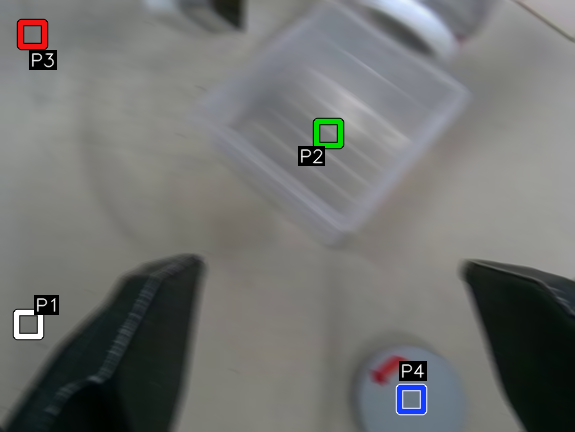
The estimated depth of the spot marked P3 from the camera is 25 cm.
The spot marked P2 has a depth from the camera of 24 cm.
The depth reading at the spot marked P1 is 19 cm.
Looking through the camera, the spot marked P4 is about 18 cm away.
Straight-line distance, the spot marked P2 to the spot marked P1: 17 cm.
